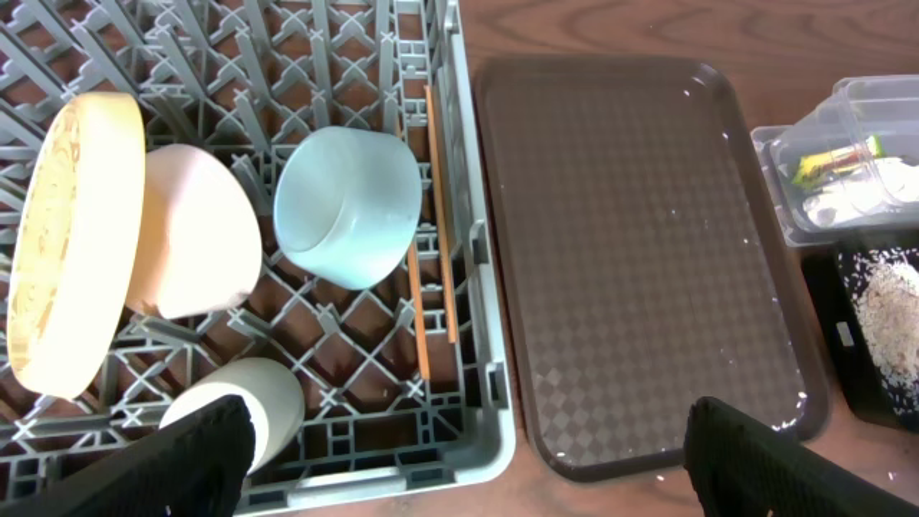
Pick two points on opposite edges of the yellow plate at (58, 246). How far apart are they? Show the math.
Physical size ≈ 16.4 cm
Opposite edges: (47, 394), (107, 92)
Size in pixels = √((107 − 47)² + (394 − 92)²) = 308 px
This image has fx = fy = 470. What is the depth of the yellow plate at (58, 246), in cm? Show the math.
Distance = focal length × physical size ÷ size in pixels = 470 × 16.4 ÷ 308 = 25.0 cm
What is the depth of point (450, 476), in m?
0.279
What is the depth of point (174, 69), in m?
0.400
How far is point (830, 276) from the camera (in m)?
0.459
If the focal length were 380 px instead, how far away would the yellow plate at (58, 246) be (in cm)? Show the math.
Distance = focal length × physical size ÷ size in pixels = 380 × 16.4 ÷ 308 = 20.2 cm
